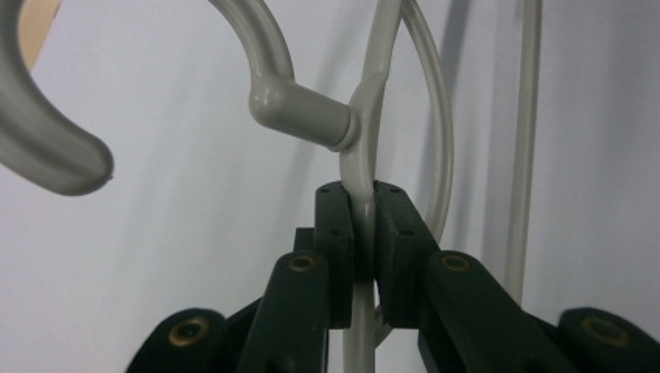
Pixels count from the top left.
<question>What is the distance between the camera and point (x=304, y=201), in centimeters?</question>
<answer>19.3 centimeters</answer>
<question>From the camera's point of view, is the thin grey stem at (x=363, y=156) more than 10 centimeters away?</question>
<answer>No</answer>
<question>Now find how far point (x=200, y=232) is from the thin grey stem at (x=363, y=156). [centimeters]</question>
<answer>15.2 centimeters</answer>
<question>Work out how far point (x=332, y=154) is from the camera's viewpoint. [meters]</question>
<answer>0.195 meters</answer>
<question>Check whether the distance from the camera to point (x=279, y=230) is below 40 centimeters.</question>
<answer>Yes</answer>
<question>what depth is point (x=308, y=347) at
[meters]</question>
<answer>0.049 meters</answer>
